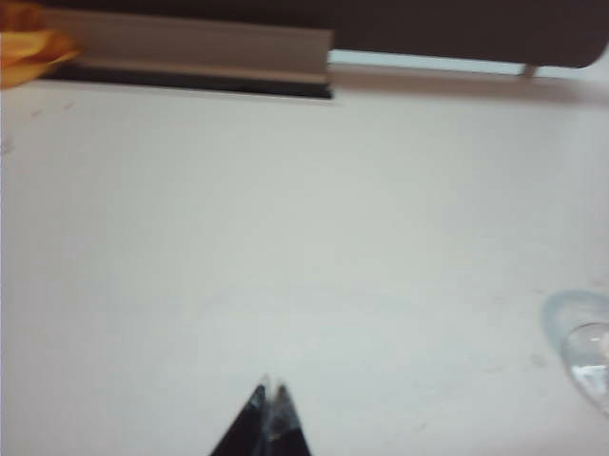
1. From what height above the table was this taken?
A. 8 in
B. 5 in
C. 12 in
A
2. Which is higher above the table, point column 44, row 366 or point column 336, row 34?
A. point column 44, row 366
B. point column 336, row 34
B
